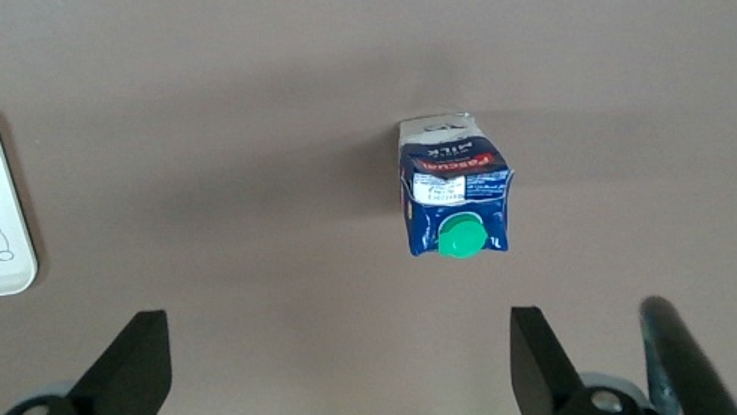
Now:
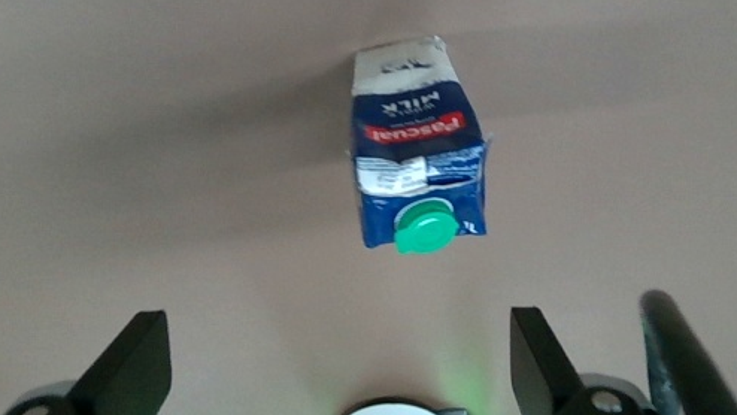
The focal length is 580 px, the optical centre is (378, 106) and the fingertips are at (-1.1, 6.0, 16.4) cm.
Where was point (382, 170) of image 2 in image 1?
[432, 184]
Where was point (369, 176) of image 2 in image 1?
[422, 188]
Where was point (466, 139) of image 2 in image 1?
[495, 167]
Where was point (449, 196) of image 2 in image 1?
[480, 211]
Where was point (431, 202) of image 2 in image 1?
[467, 214]
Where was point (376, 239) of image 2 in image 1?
[421, 247]
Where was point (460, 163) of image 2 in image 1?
[491, 182]
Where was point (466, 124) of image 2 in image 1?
[494, 159]
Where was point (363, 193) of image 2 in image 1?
[415, 203]
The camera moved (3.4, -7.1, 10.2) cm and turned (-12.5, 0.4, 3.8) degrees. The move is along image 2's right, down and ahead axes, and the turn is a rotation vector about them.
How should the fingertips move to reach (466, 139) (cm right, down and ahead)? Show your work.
In image 1: (495, 167)
Lens distortion: small
With the camera's turn undone = (495, 167) rotated by (12.5, -0.4, -3.8) degrees = (491, 32)
Parallax in y = 32 - 139 = -107 px
Pixels from centre = 32 - 106 = -74 px
Depth = (focal length * move down - pixels from centre * move ahead) / parallax = (580 * (-7.1) - (-74) * 10.2) / (-107) = (-4118 - (-754.8)) / (-107) = -3363.2 / (-107) = 31.4 cm
Right of the camera = (x - centre x) * depth / focal length = (466 - 378) * 31.4 / 580 = 4.8 cm
Down from the camera = (y - centre y) * depth / focal length = (139 - 106) * 31.4 / 580 = 1.8 cm
Offset = (right, down, depth) - fingertips = (4.8, 1.8, 31.4) - (-1.1, 6.0, 16.4) = (5.9, -4.2, 15.0) cm
Between the fingers? no
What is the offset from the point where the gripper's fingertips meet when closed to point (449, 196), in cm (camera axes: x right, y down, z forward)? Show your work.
In image 1: (480, 211)
Lens distortion: small
With the camera's turn undone = (480, 211) rotated by (12.5, -0.4, -3.8) degrees = (477, 77)
Parallax in y = 77 - 196 = -119 px
Pixels from centre = 77 - 106 = -29 px
Depth = (focal length * move down - pixels from centre * move ahead) / parallax = (580 * (-7.1) - (-29) * 10.2) / (-119) = (-4118 - (-295.8)) / (-119) = -3822.2 / (-119) = 32.1 cm
Right of the camera = (x - centre x) * depth / focal length = (449 - 378) * 32.1 / 580 = 3.9 cm
Down from the camera = (y - centre y) * depth / focal length = (196 - 106) * 32.1 / 580 = 5.0 cm
Offset = (right, down, depth) - fingertips = (3.9, 5.0, 32.1) - (-1.1, 6.0, 16.4) = (5.0, -1.0, 15.7) cm
Between the fingers? no
